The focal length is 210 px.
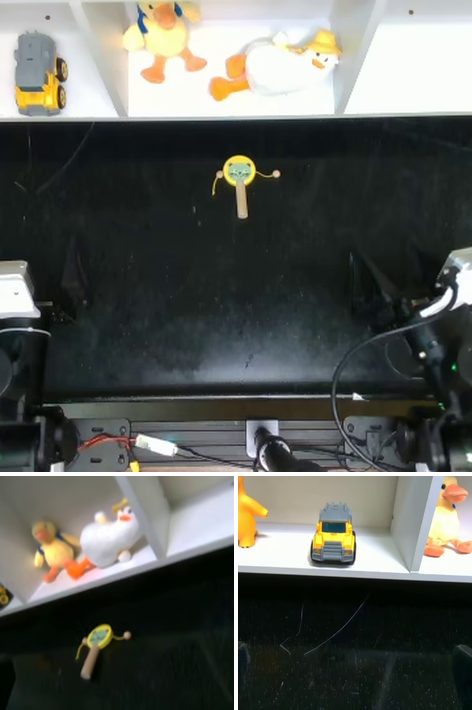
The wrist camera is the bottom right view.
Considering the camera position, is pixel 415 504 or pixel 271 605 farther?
pixel 271 605

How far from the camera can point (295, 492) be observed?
1.347ft

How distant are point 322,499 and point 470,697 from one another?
0.420 m

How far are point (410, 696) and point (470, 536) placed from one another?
0.344 m

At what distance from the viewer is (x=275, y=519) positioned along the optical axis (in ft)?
1.437

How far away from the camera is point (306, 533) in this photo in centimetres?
40.2

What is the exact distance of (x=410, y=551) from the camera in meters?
0.304

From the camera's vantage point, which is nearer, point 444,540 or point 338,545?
point 338,545

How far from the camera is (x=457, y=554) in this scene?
36.2 centimetres

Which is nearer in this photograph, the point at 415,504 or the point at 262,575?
the point at 415,504

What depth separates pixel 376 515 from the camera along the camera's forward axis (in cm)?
44.4

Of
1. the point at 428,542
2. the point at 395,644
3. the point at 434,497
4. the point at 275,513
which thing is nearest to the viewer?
the point at 434,497

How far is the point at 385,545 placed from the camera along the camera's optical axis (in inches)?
14.83

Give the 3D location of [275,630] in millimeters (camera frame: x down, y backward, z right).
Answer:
(57, -313, -122)

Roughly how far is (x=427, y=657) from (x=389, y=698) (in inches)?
3.41

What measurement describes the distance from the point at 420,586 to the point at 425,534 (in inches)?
7.59

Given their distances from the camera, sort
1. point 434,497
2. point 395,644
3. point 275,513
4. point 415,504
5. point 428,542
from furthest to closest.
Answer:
point 275,513 → point 428,542 → point 395,644 → point 415,504 → point 434,497

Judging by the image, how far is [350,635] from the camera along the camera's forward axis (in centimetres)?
31.9

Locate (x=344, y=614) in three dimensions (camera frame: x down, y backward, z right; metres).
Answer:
(0.037, -0.358, -0.019)

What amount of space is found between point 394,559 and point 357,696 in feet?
0.657

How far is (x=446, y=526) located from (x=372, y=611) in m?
0.185

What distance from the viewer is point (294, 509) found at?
1.405 ft

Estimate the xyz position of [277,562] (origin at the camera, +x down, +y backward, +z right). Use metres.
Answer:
(-0.045, -0.298, -0.113)
